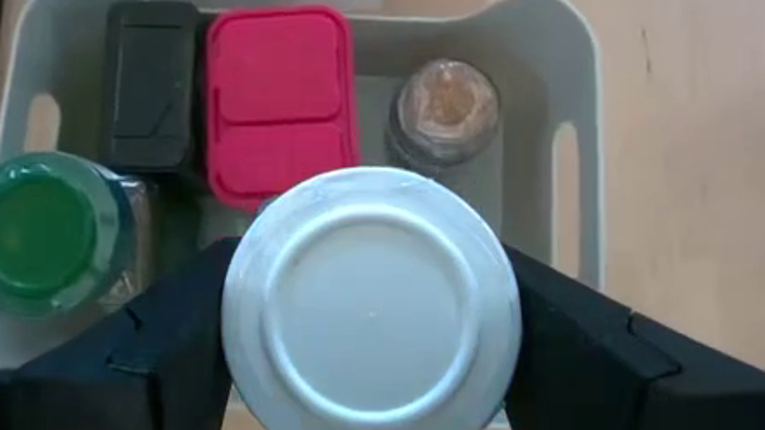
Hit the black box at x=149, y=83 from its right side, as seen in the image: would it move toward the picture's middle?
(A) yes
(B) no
(B)
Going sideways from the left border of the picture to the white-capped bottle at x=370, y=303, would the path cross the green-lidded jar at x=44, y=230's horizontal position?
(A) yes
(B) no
(A)
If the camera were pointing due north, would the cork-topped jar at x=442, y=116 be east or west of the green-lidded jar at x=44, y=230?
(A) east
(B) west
(A)
